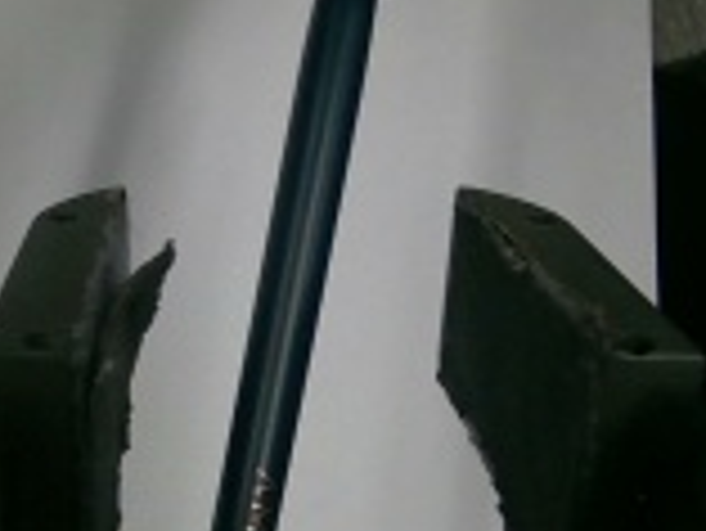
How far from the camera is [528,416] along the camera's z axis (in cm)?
8.9

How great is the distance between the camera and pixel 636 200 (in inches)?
10.00

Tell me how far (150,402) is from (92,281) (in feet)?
0.45

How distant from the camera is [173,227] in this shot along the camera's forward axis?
23.0cm

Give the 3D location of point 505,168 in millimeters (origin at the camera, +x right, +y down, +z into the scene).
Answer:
(37, -24, 251)

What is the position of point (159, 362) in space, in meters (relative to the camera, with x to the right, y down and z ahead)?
(-0.044, 0.022, 0.218)

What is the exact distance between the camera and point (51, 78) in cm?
23.8

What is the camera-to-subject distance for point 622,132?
26.0cm

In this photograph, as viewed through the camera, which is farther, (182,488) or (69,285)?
(182,488)

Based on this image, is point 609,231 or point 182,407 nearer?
point 182,407

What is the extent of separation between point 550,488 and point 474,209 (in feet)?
0.10

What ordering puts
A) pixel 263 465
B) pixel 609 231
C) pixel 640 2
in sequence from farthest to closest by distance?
pixel 640 2, pixel 609 231, pixel 263 465

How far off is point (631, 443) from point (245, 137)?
17.6 cm

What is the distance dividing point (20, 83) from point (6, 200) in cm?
3.3

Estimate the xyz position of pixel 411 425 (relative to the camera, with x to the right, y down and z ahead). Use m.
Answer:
(0.012, 0.035, 0.223)

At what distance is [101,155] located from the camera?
0.23 metres

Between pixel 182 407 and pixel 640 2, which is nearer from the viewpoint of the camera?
pixel 182 407

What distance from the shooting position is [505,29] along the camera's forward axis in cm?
26.7

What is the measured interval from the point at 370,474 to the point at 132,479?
51mm

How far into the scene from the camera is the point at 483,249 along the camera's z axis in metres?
0.10

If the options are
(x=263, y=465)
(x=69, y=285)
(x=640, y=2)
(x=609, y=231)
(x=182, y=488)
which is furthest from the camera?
(x=640, y=2)

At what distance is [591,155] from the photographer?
25.7 centimetres

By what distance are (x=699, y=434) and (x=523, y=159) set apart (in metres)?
0.18
